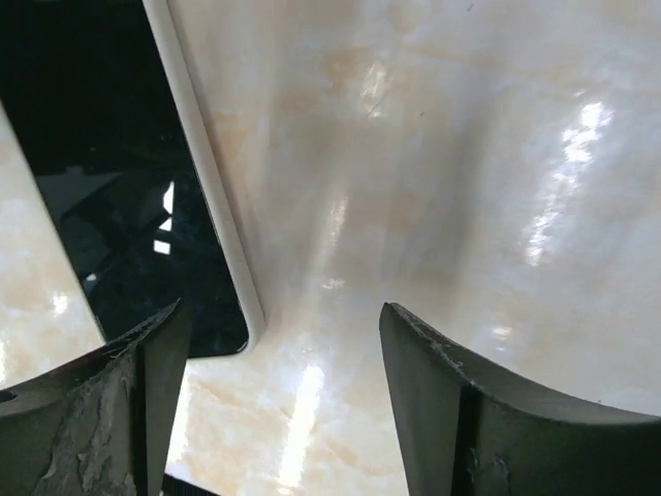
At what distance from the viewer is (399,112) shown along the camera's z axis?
0.14 m

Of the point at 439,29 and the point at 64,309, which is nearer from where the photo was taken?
the point at 439,29

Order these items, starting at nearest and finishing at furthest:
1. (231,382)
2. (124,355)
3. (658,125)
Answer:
(124,355), (658,125), (231,382)

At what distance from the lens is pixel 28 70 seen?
0.485 feet

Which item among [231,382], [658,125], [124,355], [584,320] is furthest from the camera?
[231,382]

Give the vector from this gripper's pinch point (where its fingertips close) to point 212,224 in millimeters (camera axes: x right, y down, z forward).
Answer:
(-27, -30, 7)

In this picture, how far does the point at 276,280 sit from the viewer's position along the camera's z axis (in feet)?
0.56

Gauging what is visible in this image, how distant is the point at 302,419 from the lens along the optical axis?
0.637 feet

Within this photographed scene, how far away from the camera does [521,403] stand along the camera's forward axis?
73 millimetres

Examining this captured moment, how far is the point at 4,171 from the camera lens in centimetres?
18.1

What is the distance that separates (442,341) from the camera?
0.360 ft

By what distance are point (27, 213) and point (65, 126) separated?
0.06 metres

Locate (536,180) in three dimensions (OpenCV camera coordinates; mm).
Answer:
(62, -21, 141)

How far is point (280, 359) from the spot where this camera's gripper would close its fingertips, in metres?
0.04

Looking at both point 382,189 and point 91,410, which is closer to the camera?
point 91,410

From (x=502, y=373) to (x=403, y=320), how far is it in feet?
0.11

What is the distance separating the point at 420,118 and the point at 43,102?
0.13 metres

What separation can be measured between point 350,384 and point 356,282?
4.6 cm

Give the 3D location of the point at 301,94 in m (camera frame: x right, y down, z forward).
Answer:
(-0.010, -0.050, 0.146)

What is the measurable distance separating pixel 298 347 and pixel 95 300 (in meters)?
0.09

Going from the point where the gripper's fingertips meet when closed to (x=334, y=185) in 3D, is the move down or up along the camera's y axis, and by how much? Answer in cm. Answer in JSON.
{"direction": "up", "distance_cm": 4.3}

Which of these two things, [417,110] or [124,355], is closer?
[124,355]

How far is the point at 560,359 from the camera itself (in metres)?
0.16

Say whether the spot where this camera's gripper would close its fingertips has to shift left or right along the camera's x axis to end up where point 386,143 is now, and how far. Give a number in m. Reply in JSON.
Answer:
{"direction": "right", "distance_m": 0.033}

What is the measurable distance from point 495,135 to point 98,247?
0.15 metres

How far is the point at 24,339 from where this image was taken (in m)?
0.22

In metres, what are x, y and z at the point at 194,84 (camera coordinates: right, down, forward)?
(-0.047, -0.057, 0.151)
